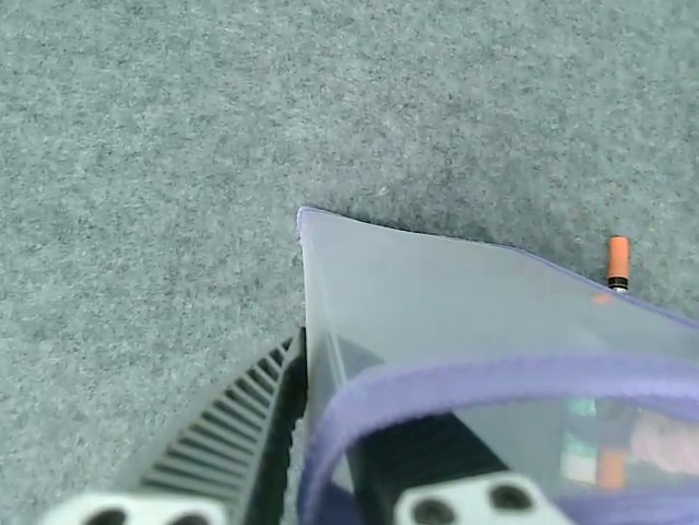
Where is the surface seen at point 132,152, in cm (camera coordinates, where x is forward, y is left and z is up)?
(28.4, 12.3, 6.3)

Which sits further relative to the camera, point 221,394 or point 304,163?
point 304,163

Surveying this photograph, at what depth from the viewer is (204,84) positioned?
0.972 feet

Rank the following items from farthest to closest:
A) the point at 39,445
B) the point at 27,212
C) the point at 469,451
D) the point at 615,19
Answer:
the point at 615,19
the point at 27,212
the point at 39,445
the point at 469,451

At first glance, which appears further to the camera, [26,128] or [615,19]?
[615,19]

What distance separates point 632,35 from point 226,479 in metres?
0.38

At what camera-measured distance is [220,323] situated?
0.885 feet

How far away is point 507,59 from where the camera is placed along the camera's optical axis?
32.2 centimetres

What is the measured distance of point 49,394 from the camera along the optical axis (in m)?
0.26

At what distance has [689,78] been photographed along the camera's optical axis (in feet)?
1.09

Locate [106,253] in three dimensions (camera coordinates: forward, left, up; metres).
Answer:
(0.272, 0.132, 0.005)

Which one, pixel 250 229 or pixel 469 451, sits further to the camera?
pixel 250 229

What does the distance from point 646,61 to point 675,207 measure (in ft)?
0.34

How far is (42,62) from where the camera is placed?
0.955 ft

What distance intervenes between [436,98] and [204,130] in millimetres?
143

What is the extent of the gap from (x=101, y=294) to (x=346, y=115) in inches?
6.85

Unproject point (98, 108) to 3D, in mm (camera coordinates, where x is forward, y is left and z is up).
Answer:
(288, 144, 90)

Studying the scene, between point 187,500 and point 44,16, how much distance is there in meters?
0.33

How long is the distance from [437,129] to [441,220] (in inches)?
2.31

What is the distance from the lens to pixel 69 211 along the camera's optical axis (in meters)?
0.27

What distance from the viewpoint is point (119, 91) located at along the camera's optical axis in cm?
29.1

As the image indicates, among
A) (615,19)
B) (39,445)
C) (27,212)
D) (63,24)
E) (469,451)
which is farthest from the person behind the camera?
(615,19)

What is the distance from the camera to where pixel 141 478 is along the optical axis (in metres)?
0.08
